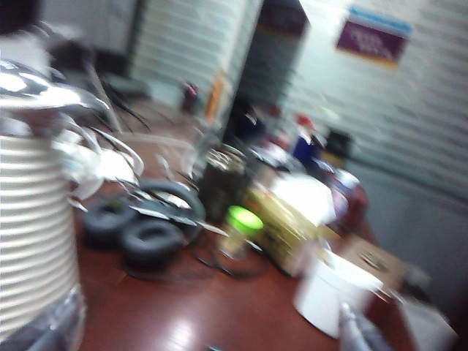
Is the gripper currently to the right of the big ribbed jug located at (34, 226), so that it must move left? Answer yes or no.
yes
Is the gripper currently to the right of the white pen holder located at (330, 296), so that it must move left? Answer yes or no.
no
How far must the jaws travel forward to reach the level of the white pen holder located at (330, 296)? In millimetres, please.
274 mm
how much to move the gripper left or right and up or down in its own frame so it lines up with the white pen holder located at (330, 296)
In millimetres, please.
right by 138 mm, down by 306 mm
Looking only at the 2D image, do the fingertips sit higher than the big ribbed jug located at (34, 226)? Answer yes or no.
no
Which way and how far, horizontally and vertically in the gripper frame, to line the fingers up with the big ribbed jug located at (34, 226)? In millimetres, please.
left by 153 mm, down by 81 mm
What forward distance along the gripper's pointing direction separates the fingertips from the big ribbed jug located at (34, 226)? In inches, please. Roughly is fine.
6 in
